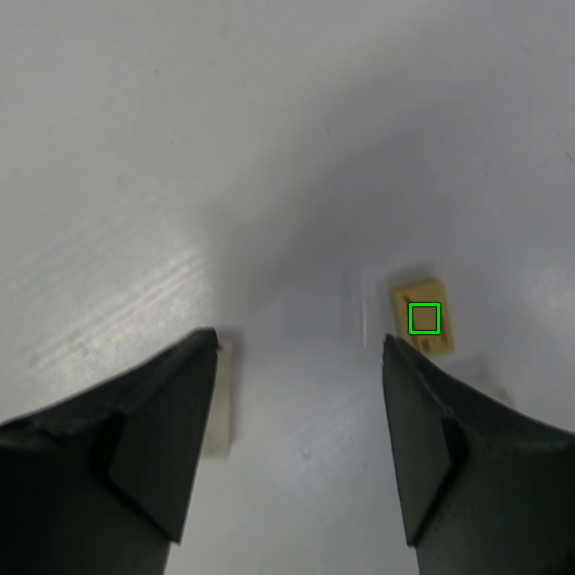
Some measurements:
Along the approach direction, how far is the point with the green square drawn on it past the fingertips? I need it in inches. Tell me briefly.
1.6 inches from the fingertips.
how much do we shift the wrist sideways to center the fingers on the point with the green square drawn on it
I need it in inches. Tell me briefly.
Around 2.1 inches right.
